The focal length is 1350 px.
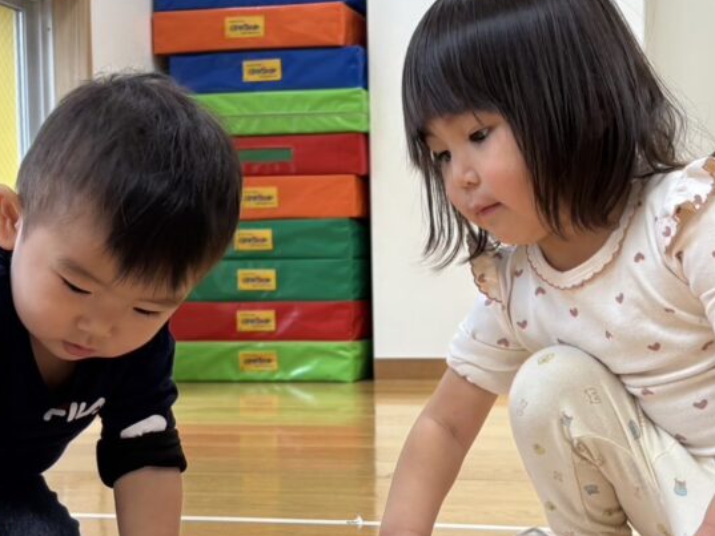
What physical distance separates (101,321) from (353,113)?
8.47ft

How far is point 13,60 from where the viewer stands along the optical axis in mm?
3269

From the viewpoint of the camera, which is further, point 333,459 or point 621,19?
point 333,459

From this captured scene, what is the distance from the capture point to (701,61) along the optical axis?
3.78m

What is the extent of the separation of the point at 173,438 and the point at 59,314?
0.78 ft

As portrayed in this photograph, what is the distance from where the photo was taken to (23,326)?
98 cm

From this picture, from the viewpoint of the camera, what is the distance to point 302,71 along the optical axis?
3459 millimetres

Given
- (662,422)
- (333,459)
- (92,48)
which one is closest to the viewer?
(662,422)

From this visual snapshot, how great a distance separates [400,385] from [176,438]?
2194 mm

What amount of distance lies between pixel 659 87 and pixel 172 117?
357mm

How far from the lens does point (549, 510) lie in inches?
43.0

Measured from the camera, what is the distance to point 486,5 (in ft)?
3.17

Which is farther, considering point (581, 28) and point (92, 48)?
point (92, 48)

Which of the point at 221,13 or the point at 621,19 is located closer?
the point at 621,19

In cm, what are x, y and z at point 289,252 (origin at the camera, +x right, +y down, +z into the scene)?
(-17, -4, 347)

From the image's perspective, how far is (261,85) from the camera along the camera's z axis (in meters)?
3.49

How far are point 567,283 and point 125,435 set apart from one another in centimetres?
37

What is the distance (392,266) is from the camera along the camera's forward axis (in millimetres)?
3475

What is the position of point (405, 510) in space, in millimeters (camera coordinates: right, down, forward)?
(36, 183, 1021)

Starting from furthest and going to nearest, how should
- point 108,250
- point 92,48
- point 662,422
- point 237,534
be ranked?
point 92,48 > point 237,534 > point 662,422 > point 108,250

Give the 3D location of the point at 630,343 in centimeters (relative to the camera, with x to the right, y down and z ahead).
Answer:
(20, 6, 101)

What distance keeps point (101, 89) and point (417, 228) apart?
2.53 metres

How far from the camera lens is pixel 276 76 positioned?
3468 millimetres
